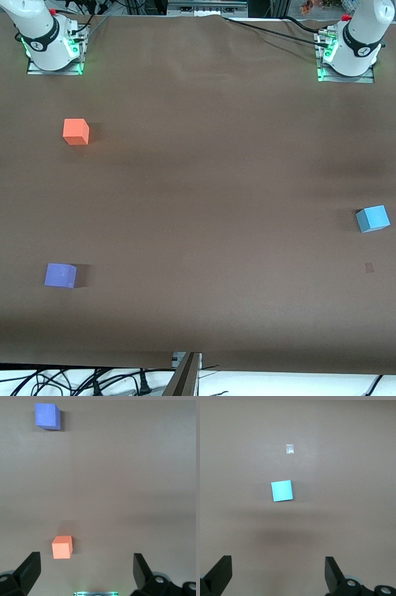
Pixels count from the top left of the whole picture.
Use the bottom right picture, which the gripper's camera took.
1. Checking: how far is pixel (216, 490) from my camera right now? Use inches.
I'd estimate 21.0 in.
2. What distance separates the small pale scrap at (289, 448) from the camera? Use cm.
Depth: 52.3 cm.
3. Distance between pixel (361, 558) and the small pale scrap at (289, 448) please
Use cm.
47.3 cm
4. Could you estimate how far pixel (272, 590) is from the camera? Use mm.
That's 604 mm.
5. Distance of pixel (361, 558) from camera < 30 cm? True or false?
false
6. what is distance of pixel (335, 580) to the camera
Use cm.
Roughly 11.6 cm from the viewpoint.
